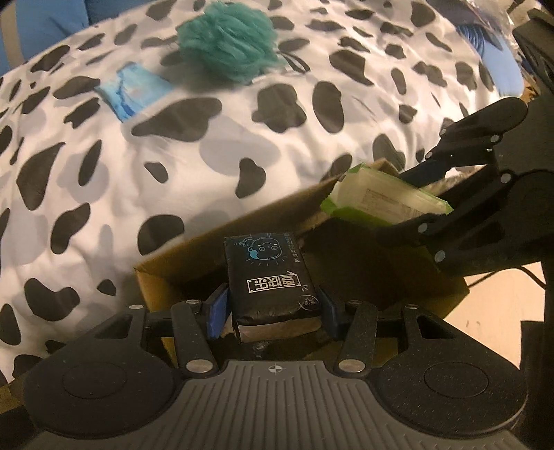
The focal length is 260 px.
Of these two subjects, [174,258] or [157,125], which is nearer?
[174,258]

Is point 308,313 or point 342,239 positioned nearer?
point 308,313

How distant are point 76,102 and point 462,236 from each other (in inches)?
18.03

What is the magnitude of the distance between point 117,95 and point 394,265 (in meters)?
0.412

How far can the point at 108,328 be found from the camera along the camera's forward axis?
0.243 ft

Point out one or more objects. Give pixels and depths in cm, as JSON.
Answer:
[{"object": "black tissue pack", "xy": [268, 273], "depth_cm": 13.8}, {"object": "teal bath pouf", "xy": [225, 50], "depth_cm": 22.2}, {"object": "blue tissue pack", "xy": [133, 90], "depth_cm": 25.8}, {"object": "black-and-white spotted bed cover", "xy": [103, 172], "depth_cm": 21.6}, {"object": "open cardboard box", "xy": [180, 262], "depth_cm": 21.3}, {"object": "green pack", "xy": [384, 197], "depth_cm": 18.0}]

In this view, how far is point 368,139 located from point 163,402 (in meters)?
0.326

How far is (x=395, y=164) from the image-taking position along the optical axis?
12.68 inches

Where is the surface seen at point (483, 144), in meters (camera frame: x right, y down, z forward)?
(0.137, -0.057, 0.121)

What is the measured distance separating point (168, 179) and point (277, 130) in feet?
0.417

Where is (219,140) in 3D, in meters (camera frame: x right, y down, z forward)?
(-0.058, -0.094, 0.251)

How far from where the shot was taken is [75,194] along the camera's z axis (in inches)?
8.00

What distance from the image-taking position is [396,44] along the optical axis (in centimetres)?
38.0

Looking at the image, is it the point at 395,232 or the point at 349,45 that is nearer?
the point at 395,232

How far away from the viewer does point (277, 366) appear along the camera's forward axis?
2.45 inches

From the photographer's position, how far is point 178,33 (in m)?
0.224

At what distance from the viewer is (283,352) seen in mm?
243

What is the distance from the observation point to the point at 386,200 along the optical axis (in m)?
0.179
